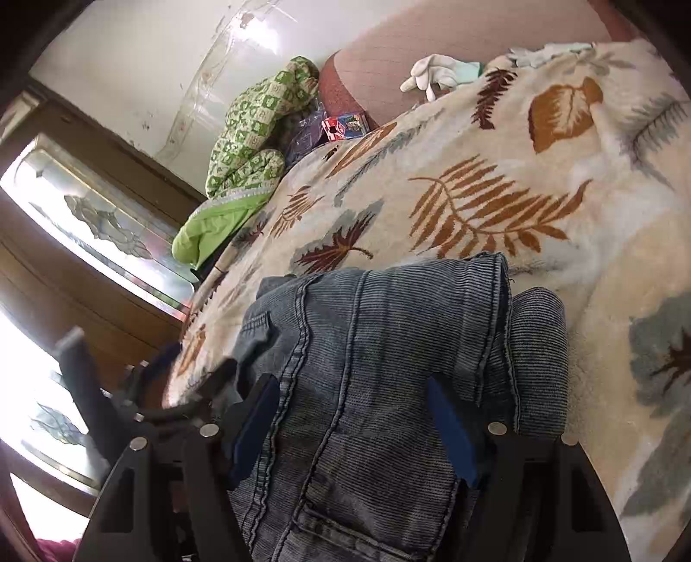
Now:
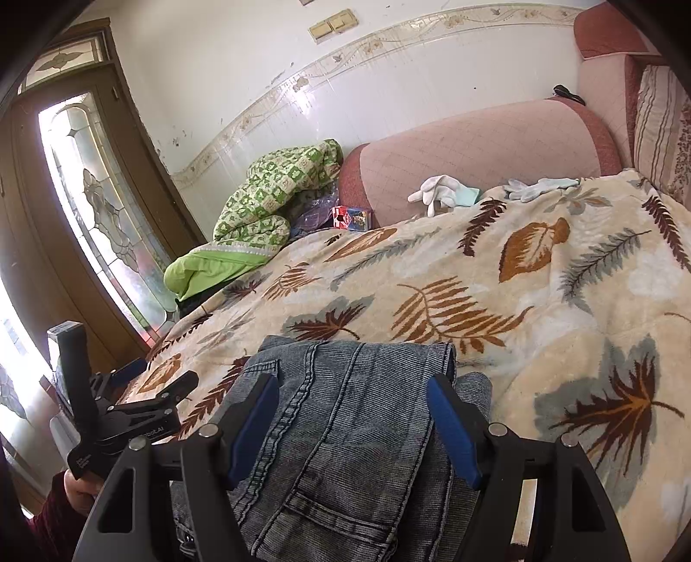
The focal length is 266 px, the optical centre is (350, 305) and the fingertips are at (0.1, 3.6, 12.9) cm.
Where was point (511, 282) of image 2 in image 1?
[552, 151]
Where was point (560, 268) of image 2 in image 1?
[610, 129]
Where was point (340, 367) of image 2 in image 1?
[340, 317]
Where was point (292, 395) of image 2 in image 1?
[285, 362]
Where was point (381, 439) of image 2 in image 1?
[413, 421]
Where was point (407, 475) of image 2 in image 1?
[450, 476]
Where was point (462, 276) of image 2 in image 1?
[486, 153]
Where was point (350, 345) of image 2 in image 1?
[350, 280]
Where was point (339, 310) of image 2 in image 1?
[346, 226]
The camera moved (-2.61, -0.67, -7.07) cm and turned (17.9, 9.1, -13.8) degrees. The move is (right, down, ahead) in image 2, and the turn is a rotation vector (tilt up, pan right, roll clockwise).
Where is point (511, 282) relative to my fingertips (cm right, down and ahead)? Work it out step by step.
Same point in image 1: (552, 151)
Lens distortion: too large to triangulate
Depth by eye ≈ 27.1 cm
Right of the camera ≈ 19.1 cm
Down from the camera ≈ -2.7 cm
Offset = (right, down, depth) − fingertips = (19.1, -2.7, 27.1) − (0.1, 3.6, 12.9) = (19.0, -6.3, 14.2) cm
Would closing now pinch that exact spot? no
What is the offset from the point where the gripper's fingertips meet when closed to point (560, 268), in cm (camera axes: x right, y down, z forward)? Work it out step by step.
Same point in image 1: (610, 129)
Lens distortion: too large to triangulate
Depth by eye ≈ 22.1 cm
Right of the camera ≈ 22.9 cm
Down from the camera ≈ -4.0 cm
Offset = (right, down, depth) − fingertips = (22.9, -4.0, 22.1) − (0.1, 3.6, 12.9) = (22.8, -7.6, 9.2) cm
Would closing now pinch that exact spot? no
